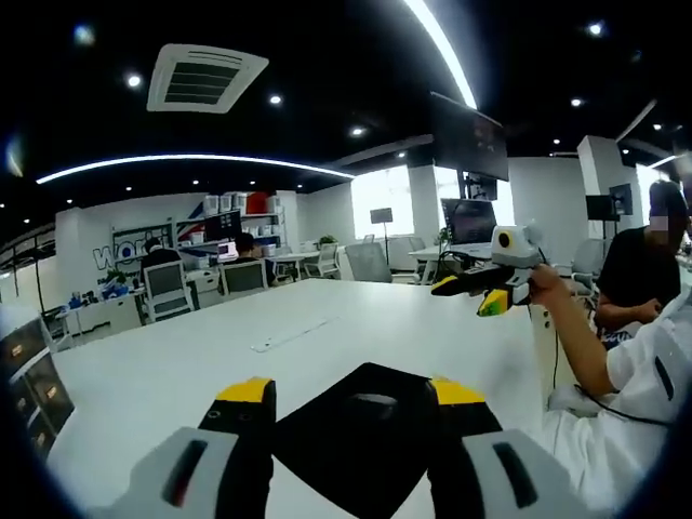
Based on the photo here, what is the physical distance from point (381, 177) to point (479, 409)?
5.902 metres

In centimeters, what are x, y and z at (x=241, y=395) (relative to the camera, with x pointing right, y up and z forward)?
(-4.5, -5.0, 7.8)

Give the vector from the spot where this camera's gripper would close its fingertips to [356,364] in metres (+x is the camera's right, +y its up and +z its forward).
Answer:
(0.014, -0.126, 0.296)

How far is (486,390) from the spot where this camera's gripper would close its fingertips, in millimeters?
296

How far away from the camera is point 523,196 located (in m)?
3.241

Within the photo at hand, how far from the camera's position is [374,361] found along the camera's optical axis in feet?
1.401

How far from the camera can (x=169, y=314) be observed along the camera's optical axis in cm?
165.8

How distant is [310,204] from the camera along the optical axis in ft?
21.697

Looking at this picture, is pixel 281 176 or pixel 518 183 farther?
pixel 281 176

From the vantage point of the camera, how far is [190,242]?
374.3 cm

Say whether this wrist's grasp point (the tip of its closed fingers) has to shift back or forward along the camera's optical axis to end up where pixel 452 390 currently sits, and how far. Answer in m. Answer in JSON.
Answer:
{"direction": "back", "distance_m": 0.038}

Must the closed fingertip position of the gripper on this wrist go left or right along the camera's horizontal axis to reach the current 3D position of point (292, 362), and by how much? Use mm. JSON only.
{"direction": "left", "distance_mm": 118}

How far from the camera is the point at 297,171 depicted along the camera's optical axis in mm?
5151

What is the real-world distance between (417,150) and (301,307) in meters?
4.735

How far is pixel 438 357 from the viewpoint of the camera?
40.7 cm

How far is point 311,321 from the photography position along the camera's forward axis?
0.677 meters

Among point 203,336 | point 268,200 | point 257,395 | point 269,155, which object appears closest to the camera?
point 257,395

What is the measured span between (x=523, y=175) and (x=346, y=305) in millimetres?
4585

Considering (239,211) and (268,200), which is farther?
(268,200)

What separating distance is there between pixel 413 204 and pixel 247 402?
214.47 inches

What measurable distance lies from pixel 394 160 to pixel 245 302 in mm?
5079

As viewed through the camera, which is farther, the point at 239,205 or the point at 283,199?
the point at 283,199

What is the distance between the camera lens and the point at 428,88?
2067 millimetres

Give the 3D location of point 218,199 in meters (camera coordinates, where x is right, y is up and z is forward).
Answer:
(-2.820, 1.613, 4.122)

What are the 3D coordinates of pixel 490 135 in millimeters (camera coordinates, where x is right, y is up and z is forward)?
(691, 684, 808)

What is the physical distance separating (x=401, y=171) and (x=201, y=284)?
4.867 metres

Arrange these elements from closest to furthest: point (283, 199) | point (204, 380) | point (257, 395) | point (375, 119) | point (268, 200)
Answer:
1. point (257, 395)
2. point (204, 380)
3. point (375, 119)
4. point (268, 200)
5. point (283, 199)
